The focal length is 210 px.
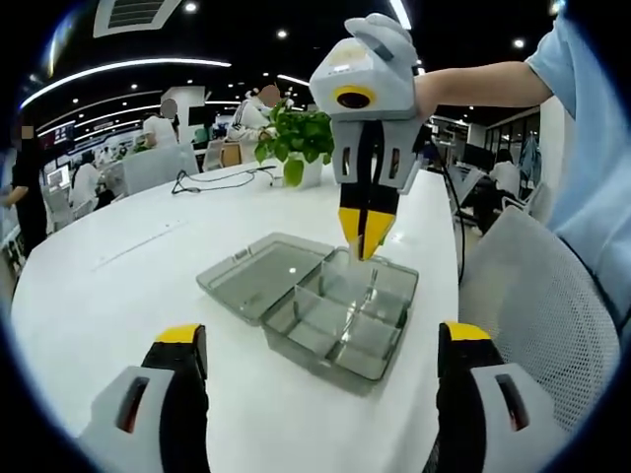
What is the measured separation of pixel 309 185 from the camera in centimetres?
71.3

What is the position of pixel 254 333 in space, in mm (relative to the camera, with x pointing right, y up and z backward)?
(-72, -107, -201)

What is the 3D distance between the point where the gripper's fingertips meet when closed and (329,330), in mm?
107

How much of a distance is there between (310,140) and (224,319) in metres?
0.574

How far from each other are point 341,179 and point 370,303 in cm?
16.0

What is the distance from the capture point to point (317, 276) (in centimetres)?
24.9

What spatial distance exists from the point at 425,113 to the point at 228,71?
522.0cm

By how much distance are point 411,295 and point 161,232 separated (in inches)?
19.86

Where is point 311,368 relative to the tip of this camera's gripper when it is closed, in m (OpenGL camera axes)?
(-0.013, -0.069, -0.054)

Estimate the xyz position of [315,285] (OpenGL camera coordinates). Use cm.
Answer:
(-0.6, -6.1, -25.0)

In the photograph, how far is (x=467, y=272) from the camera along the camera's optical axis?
305 millimetres

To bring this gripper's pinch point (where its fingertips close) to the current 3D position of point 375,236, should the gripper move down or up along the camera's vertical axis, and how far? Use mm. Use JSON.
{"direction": "up", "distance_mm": 58}

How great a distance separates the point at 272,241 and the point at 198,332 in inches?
9.67

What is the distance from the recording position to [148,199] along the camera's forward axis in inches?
22.97

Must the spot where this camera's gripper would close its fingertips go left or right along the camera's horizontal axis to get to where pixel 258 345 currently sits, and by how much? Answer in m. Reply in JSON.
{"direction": "left", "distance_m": 0.068}

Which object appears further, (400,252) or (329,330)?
(400,252)

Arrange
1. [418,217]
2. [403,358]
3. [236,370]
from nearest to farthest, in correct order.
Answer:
1. [236,370]
2. [403,358]
3. [418,217]

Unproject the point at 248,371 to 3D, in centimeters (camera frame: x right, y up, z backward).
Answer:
(-6.8, -12.9, -15.9)

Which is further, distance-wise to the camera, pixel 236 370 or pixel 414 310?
pixel 414 310

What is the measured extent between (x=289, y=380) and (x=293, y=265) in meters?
0.153

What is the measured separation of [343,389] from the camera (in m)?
0.150

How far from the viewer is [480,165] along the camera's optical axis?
7.709ft

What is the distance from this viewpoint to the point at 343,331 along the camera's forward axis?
0.693 feet

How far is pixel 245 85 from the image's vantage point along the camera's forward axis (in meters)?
3.939

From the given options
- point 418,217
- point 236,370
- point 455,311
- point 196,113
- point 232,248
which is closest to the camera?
point 236,370

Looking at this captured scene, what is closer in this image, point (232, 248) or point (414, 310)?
point (414, 310)

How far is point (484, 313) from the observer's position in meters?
0.213
